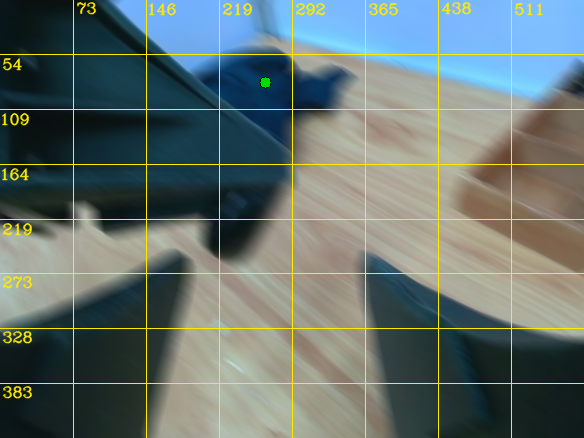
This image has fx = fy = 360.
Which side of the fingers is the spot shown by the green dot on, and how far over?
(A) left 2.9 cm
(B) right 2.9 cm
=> (A) left 2.9 cm
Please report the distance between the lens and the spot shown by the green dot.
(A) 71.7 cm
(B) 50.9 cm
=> (B) 50.9 cm
